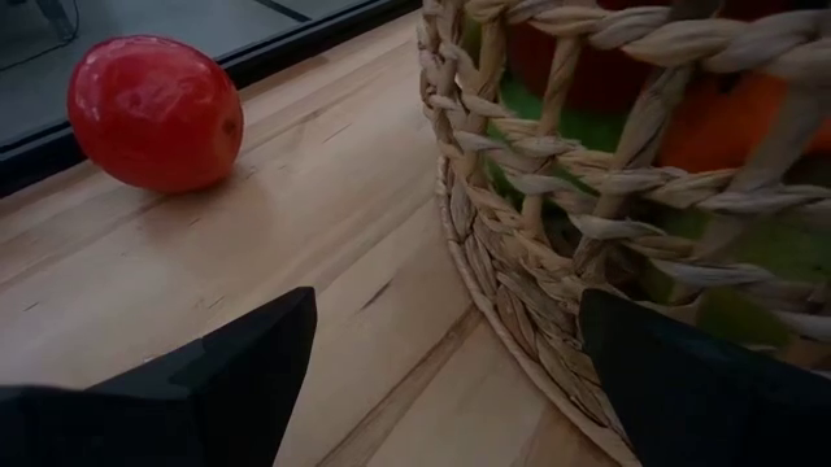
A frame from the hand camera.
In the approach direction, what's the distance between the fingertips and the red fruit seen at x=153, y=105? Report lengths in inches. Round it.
4 inches
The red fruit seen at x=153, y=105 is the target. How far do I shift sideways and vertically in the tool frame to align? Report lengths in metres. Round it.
Left by 0.13 metres; up by 0.05 metres
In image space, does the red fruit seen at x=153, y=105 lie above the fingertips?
Yes
